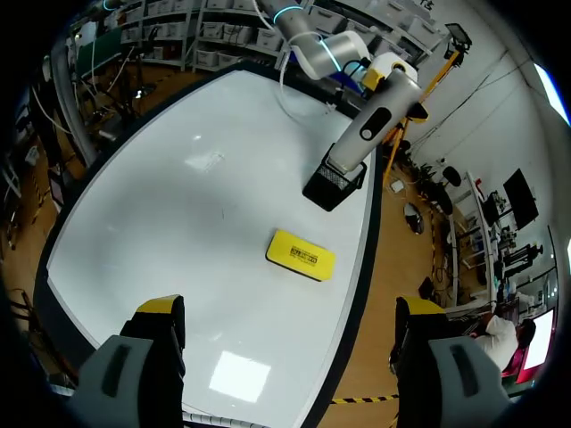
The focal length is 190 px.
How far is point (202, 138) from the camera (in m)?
0.353
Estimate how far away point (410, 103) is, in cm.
16.0
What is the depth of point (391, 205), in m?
1.685
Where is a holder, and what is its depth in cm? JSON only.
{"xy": [335, 183], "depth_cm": 32.3}
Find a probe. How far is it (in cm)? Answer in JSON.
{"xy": [379, 117], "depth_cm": 19.0}
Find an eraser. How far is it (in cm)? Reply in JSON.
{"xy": [301, 255], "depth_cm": 29.1}
